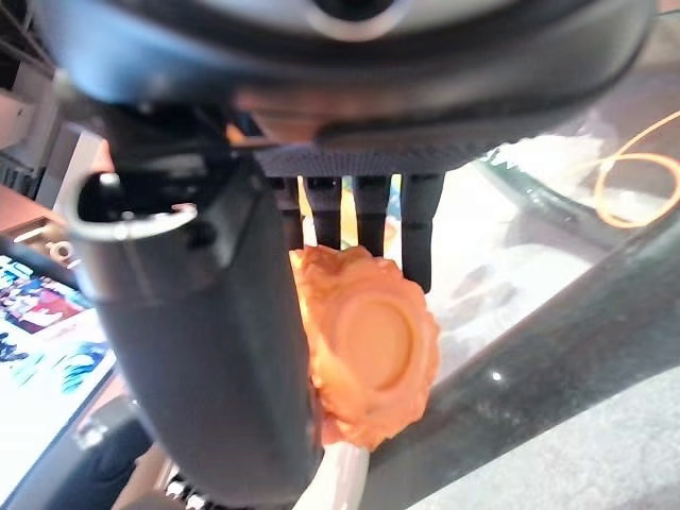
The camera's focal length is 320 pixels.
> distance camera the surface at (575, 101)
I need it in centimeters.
The surface at (575, 101) sits about 5.2 cm away.
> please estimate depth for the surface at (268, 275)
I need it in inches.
About 2.5 in.
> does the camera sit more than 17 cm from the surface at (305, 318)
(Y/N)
N
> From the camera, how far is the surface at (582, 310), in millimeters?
221 mm, roughly.
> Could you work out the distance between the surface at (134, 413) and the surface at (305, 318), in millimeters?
Roughly 111 mm in a straight line.
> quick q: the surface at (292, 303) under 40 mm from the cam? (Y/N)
N
